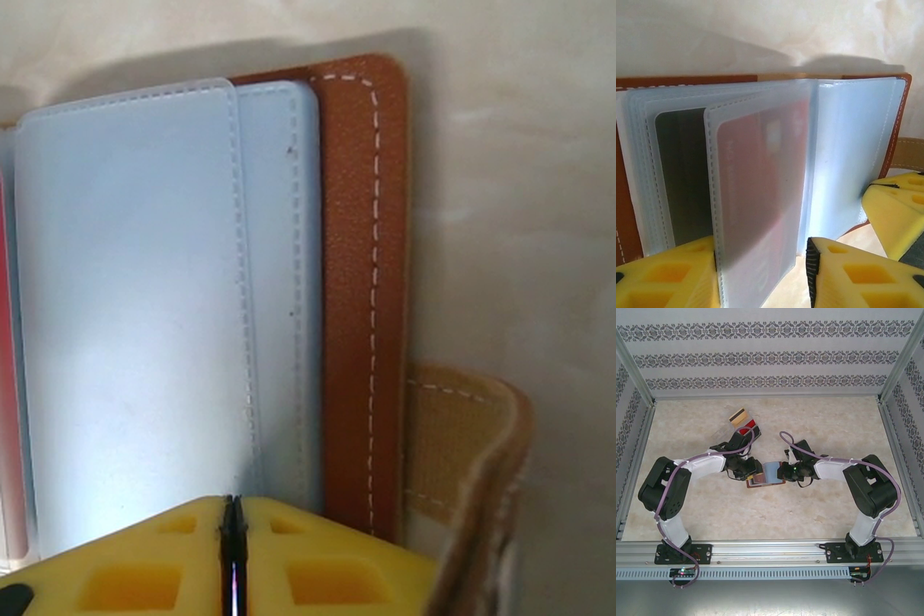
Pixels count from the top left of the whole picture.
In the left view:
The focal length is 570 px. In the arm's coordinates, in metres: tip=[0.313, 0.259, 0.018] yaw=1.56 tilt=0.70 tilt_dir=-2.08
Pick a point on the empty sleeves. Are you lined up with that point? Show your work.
Empty sleeves: at (146, 302)
Spot straight below the gripper: (259, 508)
Offset right in the picture ≈ -0.015 m
Offset up in the picture ≈ 0.036 m
Picture right, in the arm's axes = (cos(yaw), sin(yaw)) = (cos(1.56), sin(1.56)) = (0.011, 1.000)
Picture up, in the arm's axes = (-sin(yaw), cos(yaw)) = (-1.000, 0.011)
Move = offset right × picture right + offset up × picture up = -0.015 × (0.011, 1.000) + 0.036 × (-1.000, 0.011) = (-0.036, -0.015) m
New position = tip + move = (0.313, 0.259) + (-0.036, -0.015) = (0.277, 0.244) m
Distance to move = √((-0.036)² + (-0.015)²) = 0.039 m
Lined up (within 0.02 m)? 0.039 ≥ 0.02, so no
